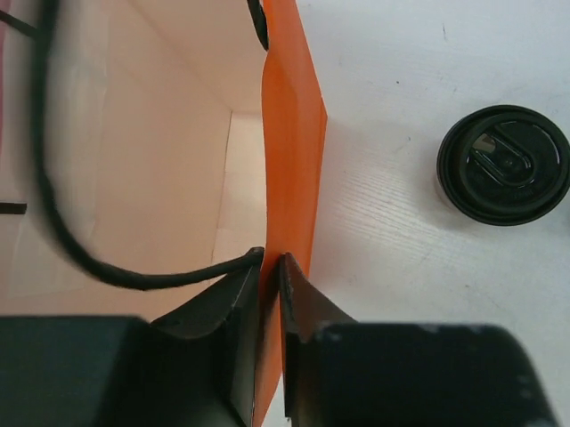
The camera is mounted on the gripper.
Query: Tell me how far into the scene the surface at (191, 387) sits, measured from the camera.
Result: 5.4 centimetres
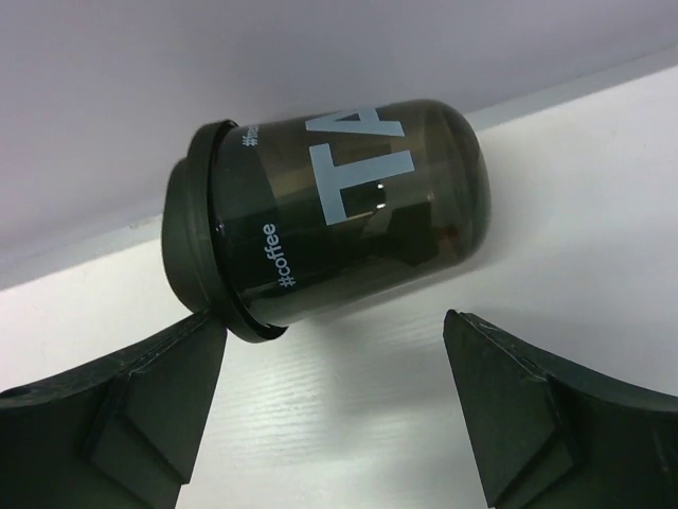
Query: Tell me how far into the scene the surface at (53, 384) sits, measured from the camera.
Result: 8.2 centimetres
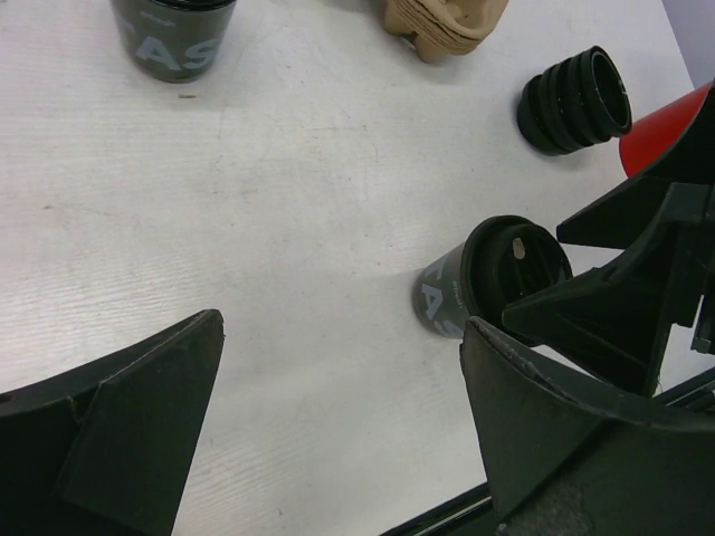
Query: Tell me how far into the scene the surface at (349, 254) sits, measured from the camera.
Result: 35.1 centimetres
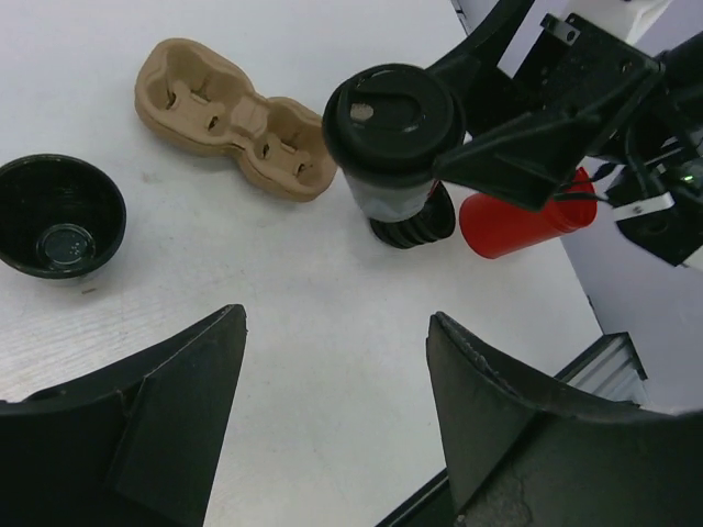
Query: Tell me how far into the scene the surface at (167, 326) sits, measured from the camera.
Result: 42.3 centimetres
